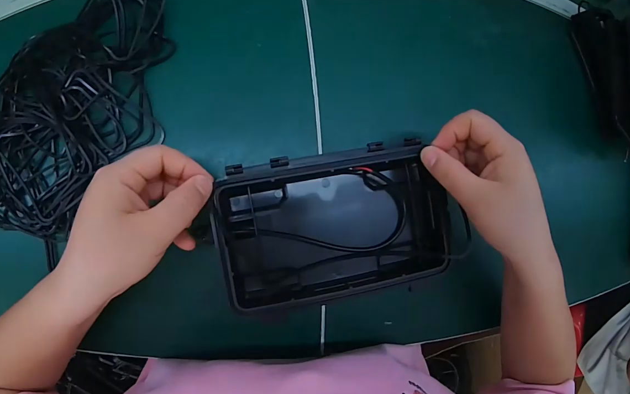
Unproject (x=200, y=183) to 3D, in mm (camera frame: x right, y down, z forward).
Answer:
(-72, -9, 207)

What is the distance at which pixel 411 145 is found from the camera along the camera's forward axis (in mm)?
257

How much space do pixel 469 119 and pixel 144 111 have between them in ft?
0.900

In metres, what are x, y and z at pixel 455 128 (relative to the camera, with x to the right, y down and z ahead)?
(0.107, -0.050, 0.235)

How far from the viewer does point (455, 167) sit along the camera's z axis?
8.99 inches

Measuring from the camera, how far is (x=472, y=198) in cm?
22.2

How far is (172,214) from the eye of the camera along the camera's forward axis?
190mm

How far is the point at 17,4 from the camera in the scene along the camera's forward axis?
0.249 metres

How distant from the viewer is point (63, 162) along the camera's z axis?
0.868ft

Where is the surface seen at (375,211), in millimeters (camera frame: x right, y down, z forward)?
(51, 12, 279)

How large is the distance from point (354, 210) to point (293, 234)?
54mm

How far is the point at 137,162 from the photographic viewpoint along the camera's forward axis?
0.186 metres

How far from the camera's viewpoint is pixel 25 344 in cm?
16.5

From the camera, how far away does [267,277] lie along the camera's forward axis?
0.263m

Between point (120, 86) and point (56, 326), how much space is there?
22.5 cm
